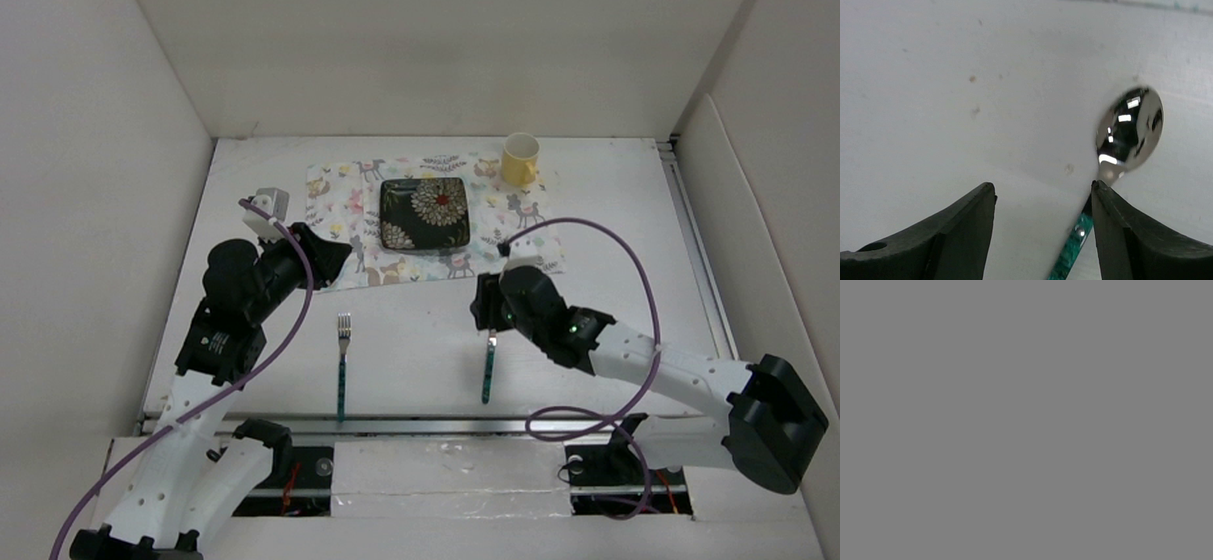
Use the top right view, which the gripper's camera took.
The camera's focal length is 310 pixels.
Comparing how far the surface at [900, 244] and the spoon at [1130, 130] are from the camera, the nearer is the surface at [900, 244].
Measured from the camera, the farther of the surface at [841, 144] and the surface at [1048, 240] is the surface at [841, 144].
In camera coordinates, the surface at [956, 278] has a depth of 9.1 cm.
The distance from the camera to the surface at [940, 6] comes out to 27.0 cm.
